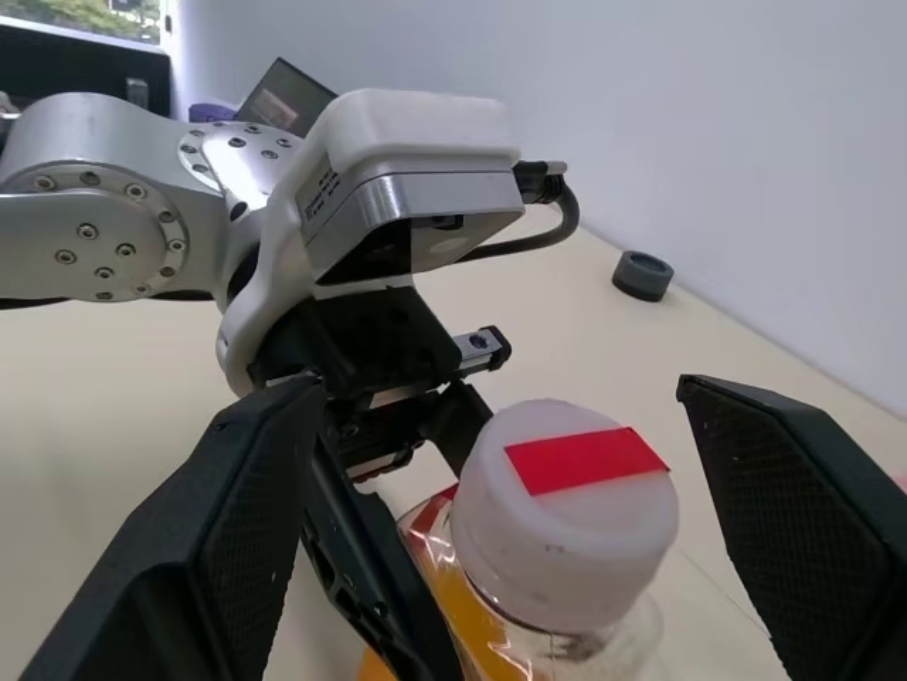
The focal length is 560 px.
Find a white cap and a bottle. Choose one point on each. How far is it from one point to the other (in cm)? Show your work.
White cap: at (564, 559), depth ≈ 9.1 cm
Bottle: at (536, 554), depth ≈ 9.2 cm
Difference in the image plane ≈ 0.5 cm
Depth difference = 9.2 − 9.1 = 0.1 cm
Distance = √(difference in the image plane² + depth difference²) = √(0.5² + 0.1²) = 0.5 cm
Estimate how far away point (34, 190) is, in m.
0.157
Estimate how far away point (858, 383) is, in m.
0.561
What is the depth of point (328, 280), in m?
0.143
